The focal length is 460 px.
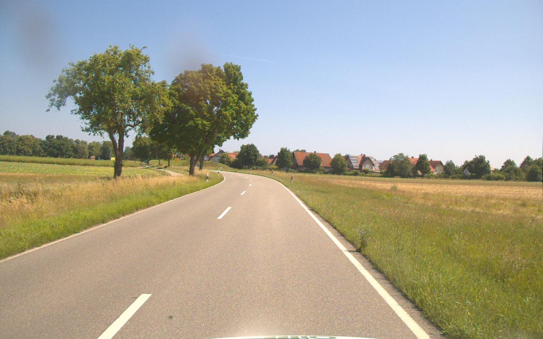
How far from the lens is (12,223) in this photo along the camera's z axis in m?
10.9

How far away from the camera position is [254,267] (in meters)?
7.07

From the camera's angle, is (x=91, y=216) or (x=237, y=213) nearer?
(x=91, y=216)

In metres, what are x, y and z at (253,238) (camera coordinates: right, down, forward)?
(-0.48, 1.48, 9.95)

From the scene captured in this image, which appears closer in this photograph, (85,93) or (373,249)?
(373,249)

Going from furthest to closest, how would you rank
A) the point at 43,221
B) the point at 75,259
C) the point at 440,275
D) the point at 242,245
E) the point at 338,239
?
the point at 43,221 → the point at 338,239 → the point at 242,245 → the point at 75,259 → the point at 440,275

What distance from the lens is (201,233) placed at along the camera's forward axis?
34.5ft

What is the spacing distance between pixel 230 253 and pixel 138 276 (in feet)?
6.70

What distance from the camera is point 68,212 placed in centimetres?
1299

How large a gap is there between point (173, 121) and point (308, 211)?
112ft

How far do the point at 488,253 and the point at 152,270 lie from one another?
540 cm

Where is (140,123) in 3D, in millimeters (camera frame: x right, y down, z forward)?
(-8293, -2539, 27997)

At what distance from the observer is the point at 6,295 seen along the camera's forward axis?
547cm

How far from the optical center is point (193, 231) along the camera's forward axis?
35.6 ft

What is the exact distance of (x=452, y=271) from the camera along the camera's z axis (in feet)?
20.6

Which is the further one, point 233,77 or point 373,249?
point 233,77

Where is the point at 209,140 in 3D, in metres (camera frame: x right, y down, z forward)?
(-7.30, -2.74, 50.36)

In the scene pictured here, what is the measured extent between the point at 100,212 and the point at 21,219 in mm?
2388

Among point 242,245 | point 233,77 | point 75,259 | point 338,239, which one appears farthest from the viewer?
point 233,77

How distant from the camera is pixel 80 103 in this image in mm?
23442

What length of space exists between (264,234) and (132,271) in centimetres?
417

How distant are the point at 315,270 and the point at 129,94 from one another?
20697 millimetres

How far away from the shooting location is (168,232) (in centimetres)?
1067
